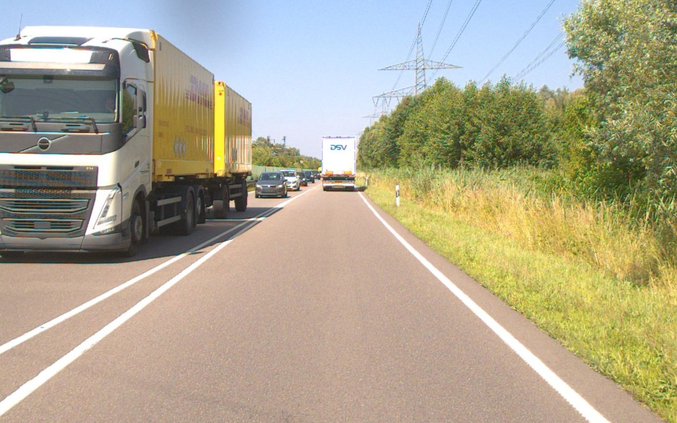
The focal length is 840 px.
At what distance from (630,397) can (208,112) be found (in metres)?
17.5

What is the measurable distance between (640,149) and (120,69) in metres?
8.95

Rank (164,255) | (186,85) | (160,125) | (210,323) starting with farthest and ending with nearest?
(186,85)
(160,125)
(164,255)
(210,323)

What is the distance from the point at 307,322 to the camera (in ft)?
27.9

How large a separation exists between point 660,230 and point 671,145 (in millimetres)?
1711

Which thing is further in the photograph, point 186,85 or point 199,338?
point 186,85

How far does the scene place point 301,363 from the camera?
673 cm

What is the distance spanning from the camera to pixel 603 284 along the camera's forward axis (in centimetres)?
1073

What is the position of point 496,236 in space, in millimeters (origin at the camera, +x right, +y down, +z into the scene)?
(3607, 539, 19051)

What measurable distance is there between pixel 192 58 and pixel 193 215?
11.8ft

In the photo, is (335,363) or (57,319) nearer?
(335,363)

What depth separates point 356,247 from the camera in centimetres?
1711

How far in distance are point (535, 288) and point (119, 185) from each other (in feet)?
25.0

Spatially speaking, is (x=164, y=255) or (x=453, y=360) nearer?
(x=453, y=360)

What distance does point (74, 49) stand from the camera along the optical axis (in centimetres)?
1508

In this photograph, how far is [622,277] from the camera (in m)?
11.3

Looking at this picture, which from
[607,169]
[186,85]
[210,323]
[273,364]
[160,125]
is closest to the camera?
[273,364]

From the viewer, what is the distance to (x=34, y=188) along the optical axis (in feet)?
47.6

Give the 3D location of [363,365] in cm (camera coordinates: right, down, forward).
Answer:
(20, 116, 669)

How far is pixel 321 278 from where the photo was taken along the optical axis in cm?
1213

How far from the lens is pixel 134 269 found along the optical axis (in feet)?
43.0

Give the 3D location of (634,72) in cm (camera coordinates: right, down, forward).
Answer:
(646, -289, 1807)

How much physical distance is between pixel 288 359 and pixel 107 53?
9.50 metres
